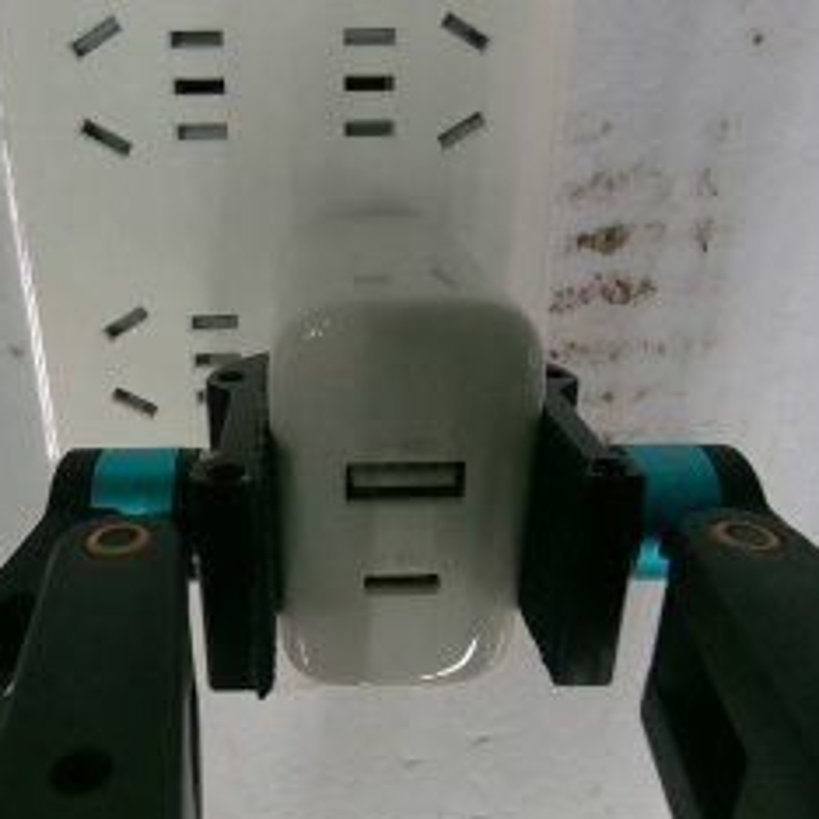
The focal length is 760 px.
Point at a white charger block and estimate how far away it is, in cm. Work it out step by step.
Position in the image: (407, 355)
Edge pixels: (278, 451), (530, 451)
Span in the image = 530 - 278 = 252 px
Real span ≈ 3.0 cm
Depth = focal length * real span / span in the image = 760 * 3.0 / 252 = 9.0 cm
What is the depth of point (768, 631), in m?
0.060
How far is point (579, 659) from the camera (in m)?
0.088
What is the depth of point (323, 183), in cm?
11.8
